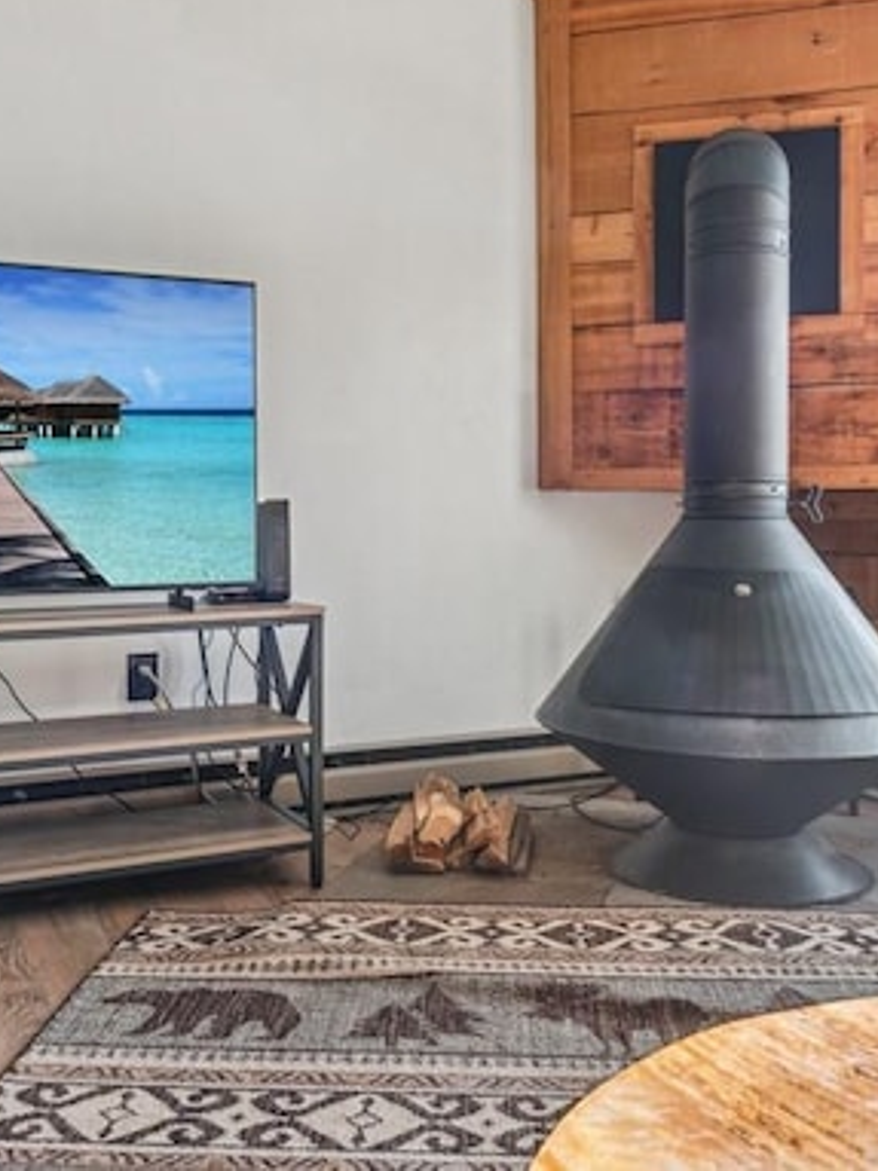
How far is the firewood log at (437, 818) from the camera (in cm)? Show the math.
Edge pixels: (442, 776), (434, 872)
Real span ≈ 22.4 cm
Span in pixels = sqrt((442 - 434)^2 + (872 - 776)^2) = 96 px
Focal length ≈ 1190 px
Depth = focal length * real span / span in pixels = 1190 * 22.4 / 96 = 277.7 cm
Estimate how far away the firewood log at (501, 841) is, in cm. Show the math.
Edge pixels: (501, 797), (501, 875)
Real span ≈ 18.1 cm
Span in pixels = 875 - 797 = 78 px
Depth = focal length * real span / span in pixels = 1190 * 18.1 / 78 = 276.1 cm
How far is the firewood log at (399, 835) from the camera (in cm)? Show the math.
Edge pixels: (409, 798), (400, 872)
Real span ≈ 17.5 cm
Span in pixels = sqrt((409 - 400)^2 + (872 - 798)^2) = 75 px
Depth = focal length * real span / span in pixels = 1190 * 17.5 / 75 = 277.7 cm
